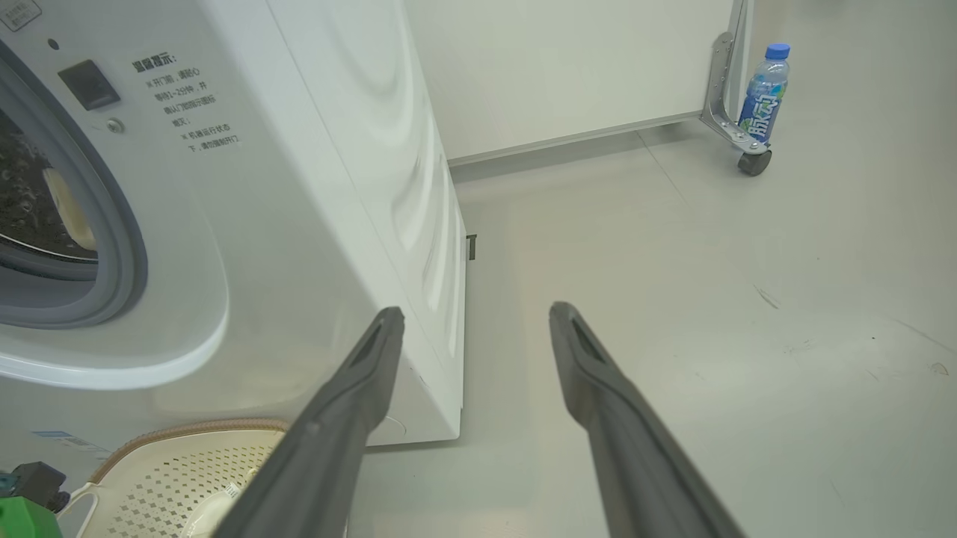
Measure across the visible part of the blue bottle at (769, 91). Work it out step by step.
Physical span ~ 6.9 cm
Opposite edges: (748, 84), (783, 96)
Apparent span = sqrt((783 - 748)**2 + (96 - 84)**2) = 37 px
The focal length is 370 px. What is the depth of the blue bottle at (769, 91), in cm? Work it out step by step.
Distance from the camera = focal length * physical span / apparent span = 370 * 6.9 / 37 = 69.0 cm
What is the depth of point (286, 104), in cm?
19.7
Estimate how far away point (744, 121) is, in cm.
77.4
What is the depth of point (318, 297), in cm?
27.2
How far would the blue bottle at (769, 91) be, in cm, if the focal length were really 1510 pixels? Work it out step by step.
Distance from the camera = focal length * physical span / apparent span = 1510 * 6.9 / 37 = 281.6 cm
